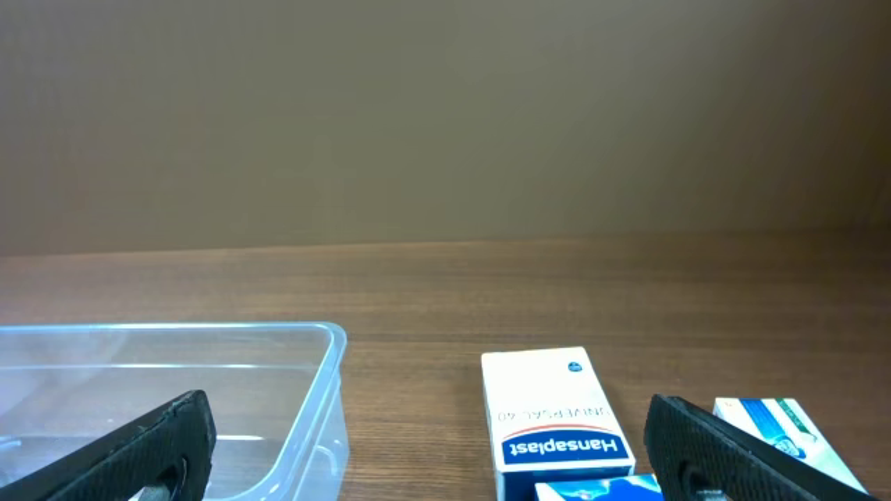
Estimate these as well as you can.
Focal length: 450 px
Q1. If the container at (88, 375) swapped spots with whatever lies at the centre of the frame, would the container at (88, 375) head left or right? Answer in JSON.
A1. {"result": "right"}

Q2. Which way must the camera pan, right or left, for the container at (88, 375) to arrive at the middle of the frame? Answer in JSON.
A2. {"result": "left"}

